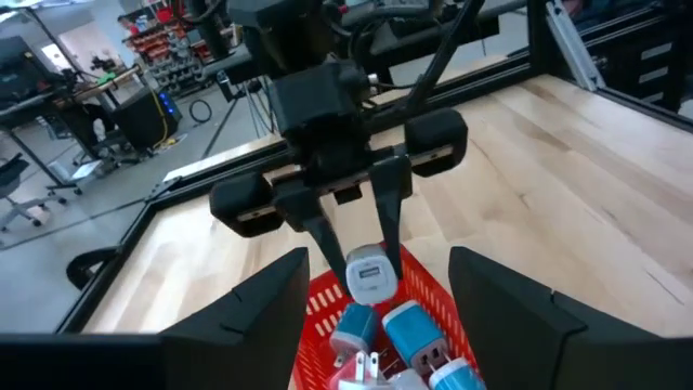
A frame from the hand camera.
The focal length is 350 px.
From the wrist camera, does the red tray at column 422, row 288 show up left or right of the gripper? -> right
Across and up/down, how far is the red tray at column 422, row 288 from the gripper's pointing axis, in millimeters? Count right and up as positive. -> 45, -101
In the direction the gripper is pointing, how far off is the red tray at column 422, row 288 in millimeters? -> 133
